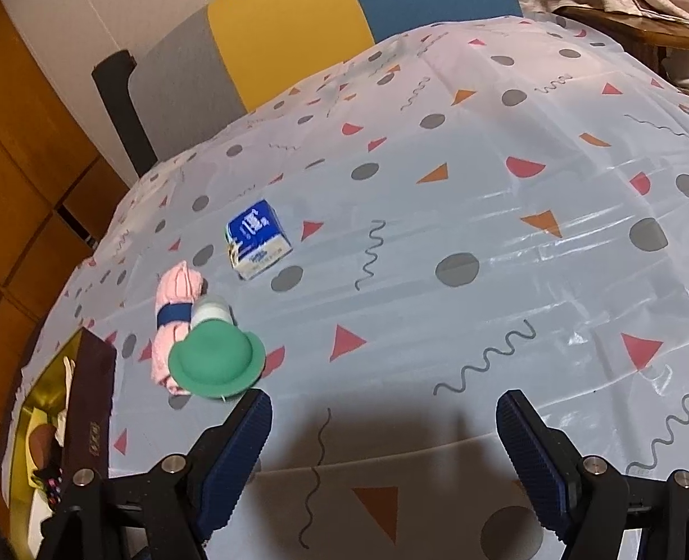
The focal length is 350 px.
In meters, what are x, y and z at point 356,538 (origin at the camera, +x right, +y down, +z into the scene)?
(0.002, 0.132, 0.142)

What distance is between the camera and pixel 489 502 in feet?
0.423

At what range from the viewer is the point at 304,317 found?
251mm

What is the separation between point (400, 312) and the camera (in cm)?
22.0

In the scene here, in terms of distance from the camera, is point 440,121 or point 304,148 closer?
point 440,121

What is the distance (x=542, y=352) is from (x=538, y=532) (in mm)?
97

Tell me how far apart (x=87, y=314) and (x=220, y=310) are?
0.409 m

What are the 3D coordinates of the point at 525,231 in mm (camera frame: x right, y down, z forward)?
(125, -35, 217)

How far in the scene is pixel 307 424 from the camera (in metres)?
0.197

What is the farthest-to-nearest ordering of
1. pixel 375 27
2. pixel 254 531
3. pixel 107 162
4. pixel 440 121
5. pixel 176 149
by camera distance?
1. pixel 107 162
2. pixel 176 149
3. pixel 375 27
4. pixel 440 121
5. pixel 254 531

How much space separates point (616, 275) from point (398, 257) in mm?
153

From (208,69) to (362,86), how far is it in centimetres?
54.3

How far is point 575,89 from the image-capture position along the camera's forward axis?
0.273 meters

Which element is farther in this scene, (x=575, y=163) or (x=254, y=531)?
(x=575, y=163)

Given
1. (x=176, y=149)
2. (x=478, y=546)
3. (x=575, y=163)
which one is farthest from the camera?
(x=176, y=149)

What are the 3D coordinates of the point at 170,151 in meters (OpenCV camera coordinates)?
(-0.555, -0.404, 0.937)

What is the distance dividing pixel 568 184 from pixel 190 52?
973 mm

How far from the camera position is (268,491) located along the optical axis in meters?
0.177

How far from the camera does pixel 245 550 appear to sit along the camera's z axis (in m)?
0.155

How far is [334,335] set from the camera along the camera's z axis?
0.230m

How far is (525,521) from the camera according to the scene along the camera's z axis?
115 mm

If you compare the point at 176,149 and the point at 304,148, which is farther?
the point at 176,149

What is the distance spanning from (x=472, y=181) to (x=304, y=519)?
276 millimetres
